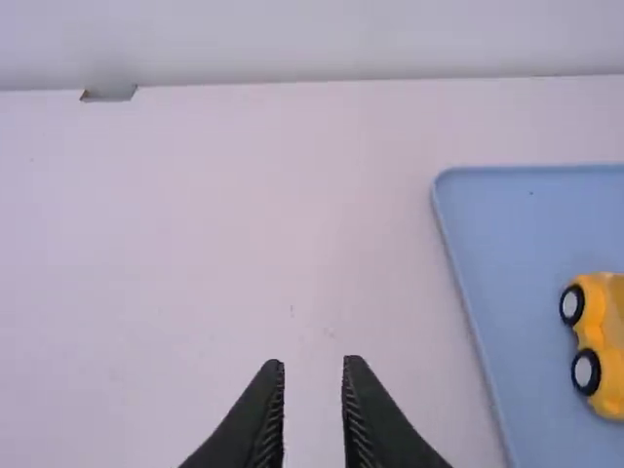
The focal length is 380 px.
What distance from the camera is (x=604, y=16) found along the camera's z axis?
46.0 cm

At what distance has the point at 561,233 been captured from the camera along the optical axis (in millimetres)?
323

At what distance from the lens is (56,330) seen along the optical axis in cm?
27.6

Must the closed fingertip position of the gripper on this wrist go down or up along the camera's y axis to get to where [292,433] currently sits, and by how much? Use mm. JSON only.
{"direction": "down", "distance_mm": 84}

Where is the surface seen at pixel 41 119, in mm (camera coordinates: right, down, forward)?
(-318, -140, 443)

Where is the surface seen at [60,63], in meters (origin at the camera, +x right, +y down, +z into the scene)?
(-0.327, -0.227, 0.490)

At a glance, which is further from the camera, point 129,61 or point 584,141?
point 129,61

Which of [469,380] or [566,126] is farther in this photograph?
[566,126]

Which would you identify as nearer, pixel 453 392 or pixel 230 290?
pixel 453 392

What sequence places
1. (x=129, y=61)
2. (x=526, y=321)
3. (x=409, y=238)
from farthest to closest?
1. (x=129, y=61)
2. (x=409, y=238)
3. (x=526, y=321)

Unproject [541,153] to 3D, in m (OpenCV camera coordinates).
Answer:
(0.237, -0.088, 0.393)

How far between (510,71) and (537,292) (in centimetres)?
36.0

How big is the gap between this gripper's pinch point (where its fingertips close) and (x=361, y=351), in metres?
0.178

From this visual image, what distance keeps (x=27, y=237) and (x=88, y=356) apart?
142 mm

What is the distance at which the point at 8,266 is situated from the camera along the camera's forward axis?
1.021 ft

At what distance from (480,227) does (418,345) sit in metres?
0.126

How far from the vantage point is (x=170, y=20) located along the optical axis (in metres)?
0.454

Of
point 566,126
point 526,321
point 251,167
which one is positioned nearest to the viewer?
point 526,321

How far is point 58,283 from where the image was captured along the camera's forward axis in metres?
0.301

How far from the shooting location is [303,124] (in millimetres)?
431

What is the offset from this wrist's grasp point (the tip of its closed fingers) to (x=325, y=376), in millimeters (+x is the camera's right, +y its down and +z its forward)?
(7, 57, 159)

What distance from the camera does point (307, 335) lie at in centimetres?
27.2

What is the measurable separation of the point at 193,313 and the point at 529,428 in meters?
0.234

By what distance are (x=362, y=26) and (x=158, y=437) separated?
47.0 cm

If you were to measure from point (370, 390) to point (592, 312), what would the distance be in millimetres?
240

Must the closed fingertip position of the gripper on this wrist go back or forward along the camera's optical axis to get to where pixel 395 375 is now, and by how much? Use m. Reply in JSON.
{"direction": "forward", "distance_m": 0.159}

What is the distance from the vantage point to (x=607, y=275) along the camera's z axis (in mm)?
249
